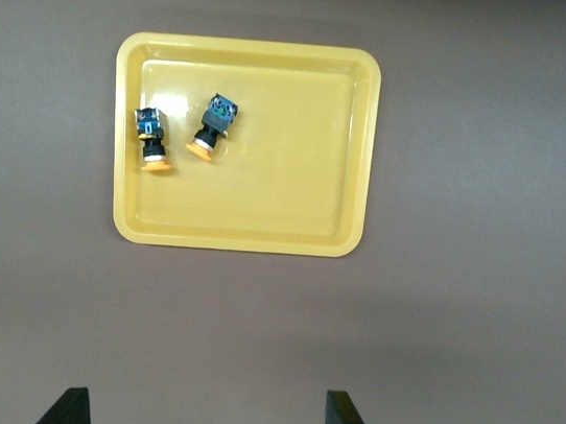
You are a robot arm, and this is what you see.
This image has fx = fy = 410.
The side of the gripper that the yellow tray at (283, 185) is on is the right.
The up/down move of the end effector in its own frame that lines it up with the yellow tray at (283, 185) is 0.11 meters up.
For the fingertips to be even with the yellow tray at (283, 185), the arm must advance 0.41 meters.
